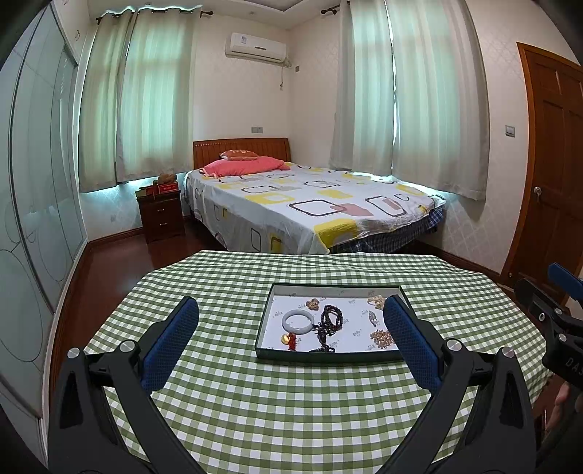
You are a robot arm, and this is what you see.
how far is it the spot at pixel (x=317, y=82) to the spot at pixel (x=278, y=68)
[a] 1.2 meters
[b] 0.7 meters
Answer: b
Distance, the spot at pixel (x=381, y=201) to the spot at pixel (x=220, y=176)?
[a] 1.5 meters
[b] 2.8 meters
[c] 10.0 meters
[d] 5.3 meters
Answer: a
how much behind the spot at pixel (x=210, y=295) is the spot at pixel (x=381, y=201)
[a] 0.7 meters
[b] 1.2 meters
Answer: a
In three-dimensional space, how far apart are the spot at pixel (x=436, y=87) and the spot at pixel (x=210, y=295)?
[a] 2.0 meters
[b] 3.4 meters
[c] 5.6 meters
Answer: a
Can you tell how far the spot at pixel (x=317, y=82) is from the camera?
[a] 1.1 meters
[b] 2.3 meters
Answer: b
